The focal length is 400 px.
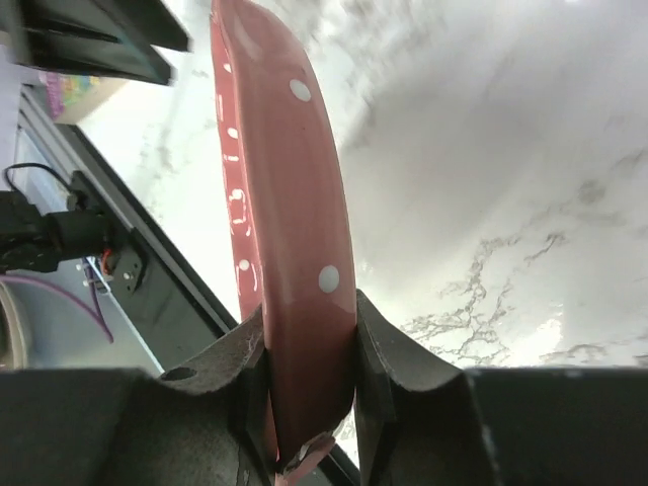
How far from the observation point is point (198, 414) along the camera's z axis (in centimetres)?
4.7

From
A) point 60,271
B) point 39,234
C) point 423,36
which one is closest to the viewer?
point 423,36

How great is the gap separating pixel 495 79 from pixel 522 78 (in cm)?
1.5

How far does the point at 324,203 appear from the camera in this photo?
10.4 centimetres

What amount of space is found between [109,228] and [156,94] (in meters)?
0.192

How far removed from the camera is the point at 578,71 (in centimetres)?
20.9

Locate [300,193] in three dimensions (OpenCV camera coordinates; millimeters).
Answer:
(-6, -13, 100)

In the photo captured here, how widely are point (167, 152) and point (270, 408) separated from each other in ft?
1.303

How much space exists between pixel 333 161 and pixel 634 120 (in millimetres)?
185

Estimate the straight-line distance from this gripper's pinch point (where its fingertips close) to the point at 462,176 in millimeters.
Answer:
153

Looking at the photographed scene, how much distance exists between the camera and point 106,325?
0.573 meters

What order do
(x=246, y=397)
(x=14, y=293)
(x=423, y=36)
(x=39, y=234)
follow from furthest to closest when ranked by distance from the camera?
(x=14, y=293) → (x=39, y=234) → (x=423, y=36) → (x=246, y=397)

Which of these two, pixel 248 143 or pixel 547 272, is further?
pixel 547 272

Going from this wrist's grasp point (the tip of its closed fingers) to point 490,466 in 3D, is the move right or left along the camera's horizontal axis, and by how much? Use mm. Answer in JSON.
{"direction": "right", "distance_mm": 16}

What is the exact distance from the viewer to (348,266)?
107 mm

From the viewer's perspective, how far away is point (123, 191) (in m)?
0.503

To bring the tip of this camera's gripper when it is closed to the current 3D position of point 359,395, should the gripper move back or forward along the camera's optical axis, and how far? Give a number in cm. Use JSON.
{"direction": "back", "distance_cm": 5.0}

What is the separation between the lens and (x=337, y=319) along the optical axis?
0.103 metres

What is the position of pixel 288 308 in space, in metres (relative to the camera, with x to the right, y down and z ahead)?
(-0.008, 0.016, 0.097)

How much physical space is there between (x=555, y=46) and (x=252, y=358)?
0.233 metres

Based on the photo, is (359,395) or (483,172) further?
(483,172)

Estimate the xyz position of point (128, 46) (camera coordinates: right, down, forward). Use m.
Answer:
(-0.121, -0.123, 0.244)

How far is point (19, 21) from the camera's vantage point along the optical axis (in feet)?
0.715

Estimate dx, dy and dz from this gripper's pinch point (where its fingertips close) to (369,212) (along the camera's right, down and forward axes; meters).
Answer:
(0.037, -0.045, 0.148)

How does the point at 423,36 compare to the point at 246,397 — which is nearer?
the point at 246,397

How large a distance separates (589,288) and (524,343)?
0.051 meters

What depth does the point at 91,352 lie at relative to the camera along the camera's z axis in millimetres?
622
